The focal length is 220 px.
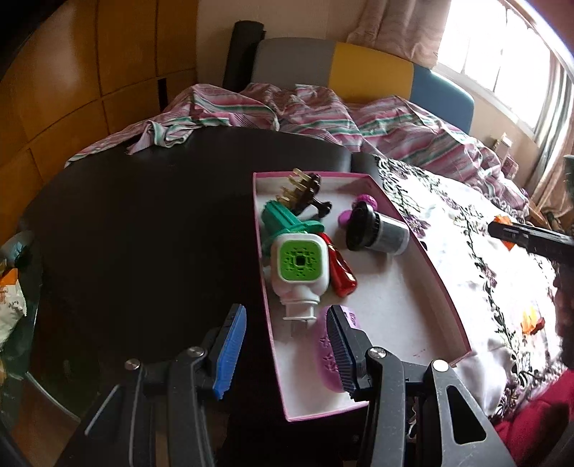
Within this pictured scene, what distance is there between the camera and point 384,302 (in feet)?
0.699

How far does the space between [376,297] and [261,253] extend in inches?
5.09

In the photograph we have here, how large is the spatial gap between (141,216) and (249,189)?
177 mm

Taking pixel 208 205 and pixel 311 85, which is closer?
pixel 208 205

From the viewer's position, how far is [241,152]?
422 mm

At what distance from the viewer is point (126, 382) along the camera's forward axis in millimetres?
52

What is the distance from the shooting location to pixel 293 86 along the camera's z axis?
81.3 centimetres

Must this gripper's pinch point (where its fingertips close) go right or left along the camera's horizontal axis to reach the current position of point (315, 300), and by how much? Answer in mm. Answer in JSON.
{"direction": "right", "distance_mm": 26}

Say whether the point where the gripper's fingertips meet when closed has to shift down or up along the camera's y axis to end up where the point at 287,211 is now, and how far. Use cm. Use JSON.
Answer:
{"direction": "up", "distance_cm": 7.9}

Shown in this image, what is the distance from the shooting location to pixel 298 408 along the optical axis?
0.468ft

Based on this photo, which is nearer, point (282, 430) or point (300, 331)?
point (282, 430)

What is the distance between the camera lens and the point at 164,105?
0.889 m

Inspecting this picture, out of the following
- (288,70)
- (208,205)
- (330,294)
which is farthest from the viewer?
(288,70)

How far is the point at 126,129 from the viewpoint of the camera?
543 millimetres

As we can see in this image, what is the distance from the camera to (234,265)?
238 millimetres

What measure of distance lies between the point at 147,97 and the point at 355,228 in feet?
3.934

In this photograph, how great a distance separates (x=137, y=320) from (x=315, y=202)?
0.253 m

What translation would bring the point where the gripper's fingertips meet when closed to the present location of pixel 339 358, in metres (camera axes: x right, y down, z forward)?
(0.023, 0.010, -0.049)

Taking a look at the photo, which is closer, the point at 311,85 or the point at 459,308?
the point at 459,308

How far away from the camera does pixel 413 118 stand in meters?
0.603

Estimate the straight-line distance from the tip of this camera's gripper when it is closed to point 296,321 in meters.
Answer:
0.067

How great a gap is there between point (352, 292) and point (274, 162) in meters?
0.298

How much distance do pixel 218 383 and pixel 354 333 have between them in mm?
59

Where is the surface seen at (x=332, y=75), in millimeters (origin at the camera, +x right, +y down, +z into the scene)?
(211, -789, 742)

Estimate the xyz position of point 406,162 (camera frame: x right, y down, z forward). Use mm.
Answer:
(402, -294, 609)

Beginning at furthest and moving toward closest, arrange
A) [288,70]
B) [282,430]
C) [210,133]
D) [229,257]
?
1. [288,70]
2. [210,133]
3. [229,257]
4. [282,430]

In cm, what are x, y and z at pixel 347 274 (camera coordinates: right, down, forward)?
(6.0, 2.2, 20.6)
